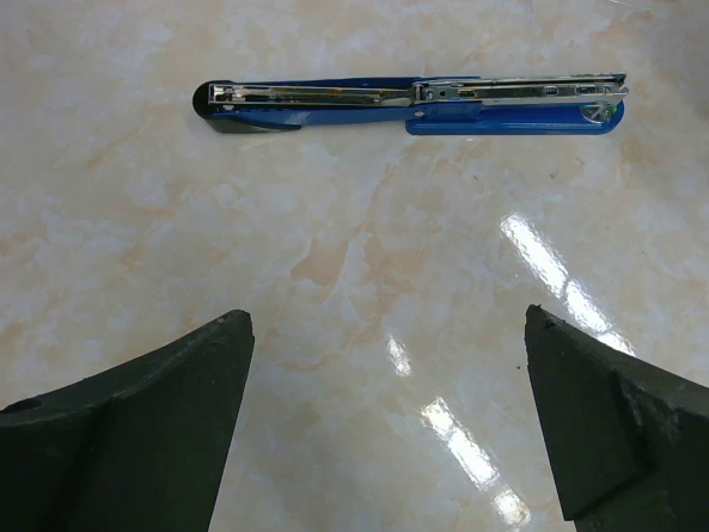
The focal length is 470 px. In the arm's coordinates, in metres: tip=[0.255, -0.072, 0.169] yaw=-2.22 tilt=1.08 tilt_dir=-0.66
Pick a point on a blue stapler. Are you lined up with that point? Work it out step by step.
Blue stapler: at (569, 104)
Going straight down, the gripper lands at: (384, 341)
Gap right in the picture ≈ 0.124 m
Gap up in the picture ≈ 0.156 m
Picture right, in the arm's axes = (cos(yaw), sin(yaw)) = (cos(-2.22), sin(-2.22)) = (-0.605, -0.797)
Picture up, in the arm's axes = (-sin(yaw), cos(yaw)) = (0.797, -0.605)
Move = gap right × picture right + gap up × picture up = 0.124 × (-0.605, -0.797) + 0.156 × (0.797, -0.605) = (0.049, -0.193) m
New position = tip + move = (0.255, -0.072) + (0.049, -0.193) = (0.304, -0.265) m
Length of the move = √(0.049² + (-0.193)²) = 0.199 m
Lined up (within 0.02 m)? 0.199 ≥ 0.02, so no
